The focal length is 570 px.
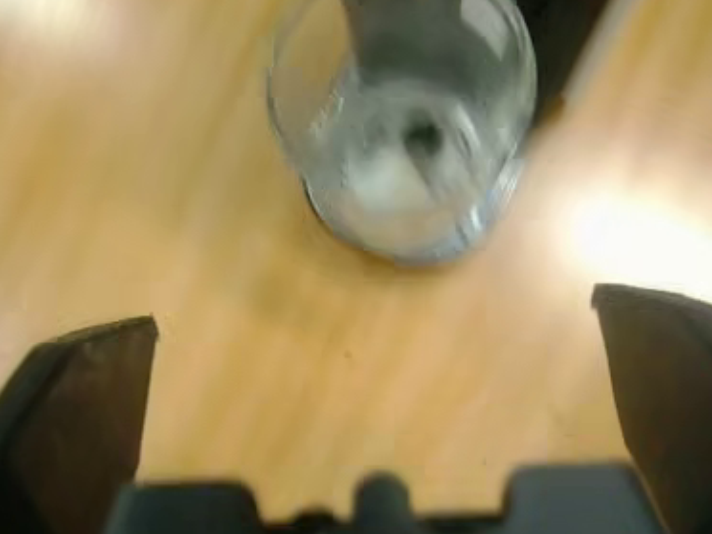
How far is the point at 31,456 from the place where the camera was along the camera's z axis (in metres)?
0.07

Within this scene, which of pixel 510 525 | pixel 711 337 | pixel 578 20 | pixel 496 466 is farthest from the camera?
pixel 496 466

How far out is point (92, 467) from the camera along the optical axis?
8.9cm

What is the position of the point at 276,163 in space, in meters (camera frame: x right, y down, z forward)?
(-0.037, -0.047, 0.274)

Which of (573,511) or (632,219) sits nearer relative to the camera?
(573,511)

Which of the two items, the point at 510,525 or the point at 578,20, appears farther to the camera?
the point at 578,20

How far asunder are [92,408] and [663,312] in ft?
0.32

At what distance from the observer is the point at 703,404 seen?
0.263ft

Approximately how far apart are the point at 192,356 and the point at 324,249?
79 millimetres

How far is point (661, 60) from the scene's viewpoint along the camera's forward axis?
0.857ft

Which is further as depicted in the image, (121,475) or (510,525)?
(121,475)

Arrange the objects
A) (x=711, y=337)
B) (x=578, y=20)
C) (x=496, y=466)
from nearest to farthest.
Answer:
(x=711, y=337) < (x=578, y=20) < (x=496, y=466)

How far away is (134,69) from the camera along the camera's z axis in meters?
0.29

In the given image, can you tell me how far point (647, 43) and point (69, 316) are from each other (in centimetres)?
29.2

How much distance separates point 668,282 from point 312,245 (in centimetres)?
15.8

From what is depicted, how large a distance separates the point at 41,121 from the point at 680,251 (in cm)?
30.2

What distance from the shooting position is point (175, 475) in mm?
255

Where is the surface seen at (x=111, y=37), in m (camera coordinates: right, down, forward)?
(-0.116, -0.108, 0.294)

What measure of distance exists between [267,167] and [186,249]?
0.05 m

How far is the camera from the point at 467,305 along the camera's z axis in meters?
0.25

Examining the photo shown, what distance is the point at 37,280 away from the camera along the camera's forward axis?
0.911 ft

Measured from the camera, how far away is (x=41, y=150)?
28.9 centimetres

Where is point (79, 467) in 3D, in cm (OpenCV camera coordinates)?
(-4.3, 3.1, 8.6)
